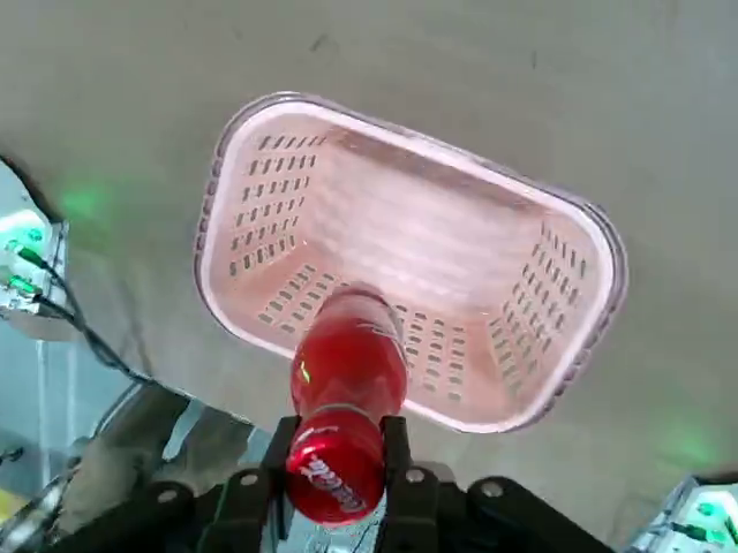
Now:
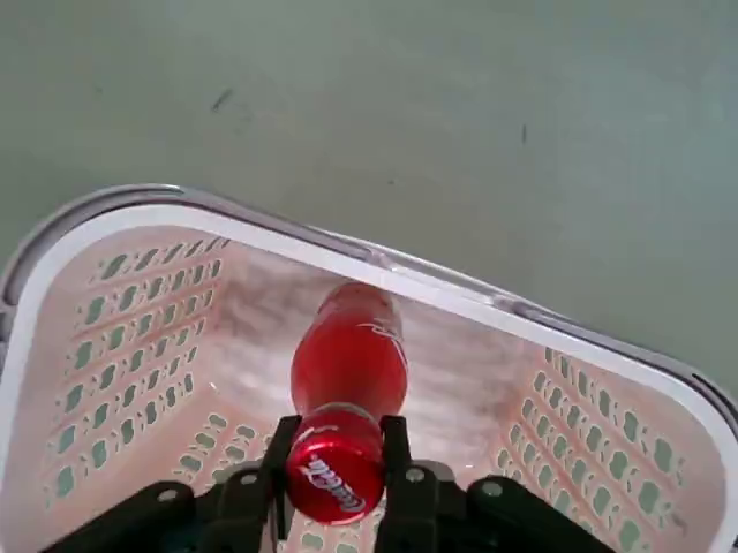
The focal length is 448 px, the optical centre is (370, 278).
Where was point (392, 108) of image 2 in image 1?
[437, 45]
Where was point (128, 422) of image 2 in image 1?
[260, 249]
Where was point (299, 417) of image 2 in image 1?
on the gripper
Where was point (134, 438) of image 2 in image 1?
[263, 261]
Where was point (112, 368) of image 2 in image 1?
[256, 209]
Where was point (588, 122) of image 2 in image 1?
[584, 53]
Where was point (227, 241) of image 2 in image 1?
[322, 140]
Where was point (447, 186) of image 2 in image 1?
[475, 103]
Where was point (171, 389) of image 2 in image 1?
[282, 241]
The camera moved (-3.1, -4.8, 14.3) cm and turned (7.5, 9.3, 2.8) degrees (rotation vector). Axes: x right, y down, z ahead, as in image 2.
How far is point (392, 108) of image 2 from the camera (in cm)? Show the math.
Same point in image 1: (437, 45)
Lens distortion: small
Without the rotation = (437, 45) rotated by (-7.5, -9.3, -2.8) degrees = (353, 116)
Parallax in x = 353 - 392 = -39 px
Pixels from centre = 353 - 370 = -17 px
Depth = (focal length · move right - pixels from centre · move ahead) / parallax = (448 · (-3.1) - (-17) · 14.3) / (-39) = (-1388.8 - (-243.1)) / (-39) = -1145.7 / (-39) = 29.4 cm
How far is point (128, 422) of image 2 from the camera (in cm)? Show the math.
Same point in image 1: (260, 249)
Lens distortion: small
Without the rotation = (260, 249) rotated by (-7.5, -9.3, -2.8) degrees = (179, 315)
Parallax in y = 315 - 422 = -107 px
Pixels from centre = 315 - 278 = 37 px
Depth = (focal length · move down - pixels from centre · move ahead) / parallax = (448 · (-4.8) - 37 · 14.3) / (-107) = (-2150.4 - 529.1) / (-107) = -2679.5 / (-107) = 25.0 cm
